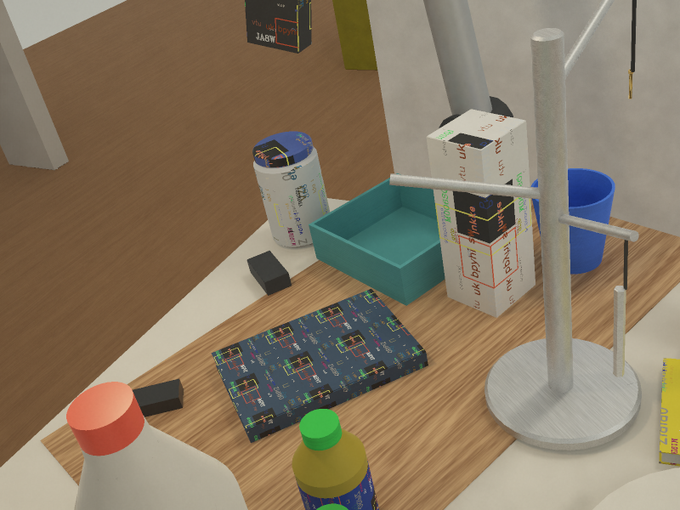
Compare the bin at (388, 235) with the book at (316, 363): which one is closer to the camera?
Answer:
The book.
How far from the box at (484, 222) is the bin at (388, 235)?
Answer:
Roughly 25.0 cm.
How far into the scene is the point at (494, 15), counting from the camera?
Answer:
Roughly 118.2 cm.
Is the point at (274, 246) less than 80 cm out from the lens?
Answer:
No.
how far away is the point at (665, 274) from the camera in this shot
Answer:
Roughly 84.0 cm.
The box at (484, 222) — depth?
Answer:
Roughly 77.0 cm.
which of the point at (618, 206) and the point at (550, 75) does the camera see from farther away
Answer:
The point at (618, 206).
